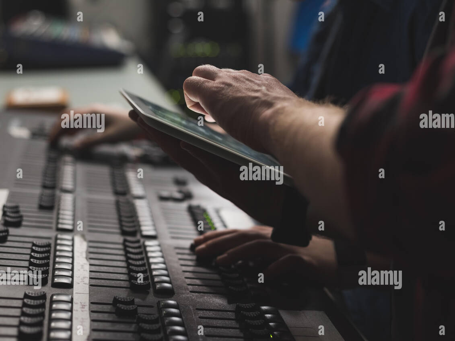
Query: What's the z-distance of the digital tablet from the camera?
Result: Approximately 83.6 cm.
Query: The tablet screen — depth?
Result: Approximately 91.6 cm.
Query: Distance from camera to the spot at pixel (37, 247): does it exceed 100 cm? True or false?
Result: False.
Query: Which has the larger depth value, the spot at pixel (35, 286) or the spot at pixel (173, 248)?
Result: The spot at pixel (173, 248).
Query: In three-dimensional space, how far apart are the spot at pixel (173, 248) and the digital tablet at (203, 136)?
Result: Approximately 16.3 cm.
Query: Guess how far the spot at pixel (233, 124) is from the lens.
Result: Approximately 77.3 cm.
